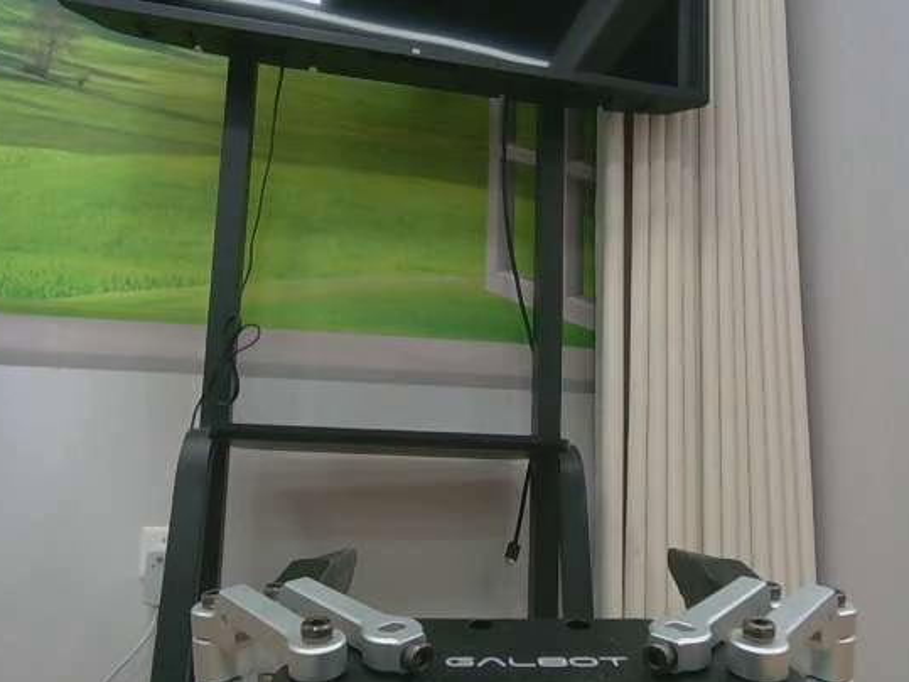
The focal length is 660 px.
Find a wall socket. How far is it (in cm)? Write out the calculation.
Pixel: (154, 535)
Edges: (150, 604), (154, 527)
Size in pixels = sqrt((154 - 150)^2 + (604 - 527)^2) = 77 px
Actual size: about 12.2 cm
Depth = focal length * actual size / size in pixels = 660 * 12.2 / 77 = 104.6 cm
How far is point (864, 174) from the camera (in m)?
1.06
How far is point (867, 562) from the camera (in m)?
1.02
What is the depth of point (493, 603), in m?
1.16
